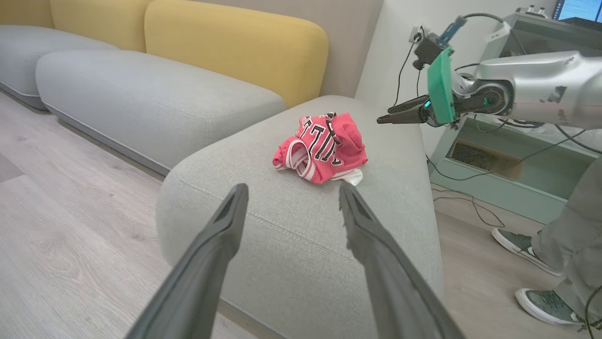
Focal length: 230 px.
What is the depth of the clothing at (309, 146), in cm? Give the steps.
Actual size ≈ 16.1 cm
Opposite edges: (280, 145), (364, 149)
Size in pixels = sqrt((364 - 280)^2 + (149 - 145)^2) = 84 px
Distance from the camera = focal length * actual size / size in pixels = 230 * 16.1 / 84 = 44.1 cm
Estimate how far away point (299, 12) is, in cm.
128.3
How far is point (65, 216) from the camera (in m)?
0.69
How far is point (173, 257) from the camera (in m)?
0.49
